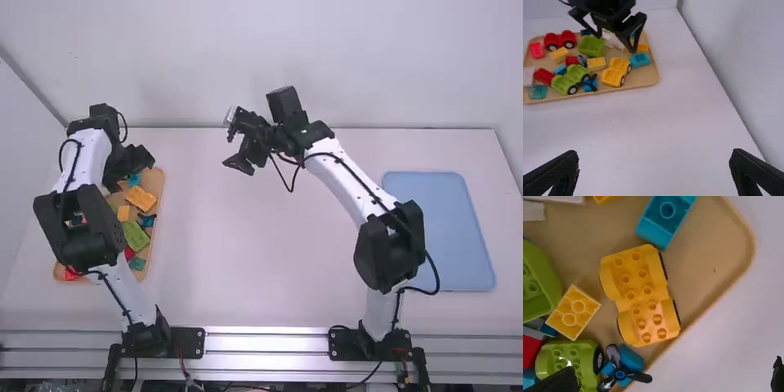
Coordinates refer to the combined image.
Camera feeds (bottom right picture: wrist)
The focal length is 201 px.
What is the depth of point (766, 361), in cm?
25.0
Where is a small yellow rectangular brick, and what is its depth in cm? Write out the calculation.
Location: (573, 313)
Opposite edges: (558, 332), (586, 294)
Size in pixels = √((586 - 558)² + (332 - 294)²) = 47 px
Real size ≈ 4.7 cm
Distance from the camera = focal length · real size / size in pixels = 201 · 4.7 / 47 = 20.1 cm
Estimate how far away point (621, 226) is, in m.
0.19
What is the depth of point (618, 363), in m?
0.21
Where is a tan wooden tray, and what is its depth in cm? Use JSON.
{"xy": [751, 246], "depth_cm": 20.3}
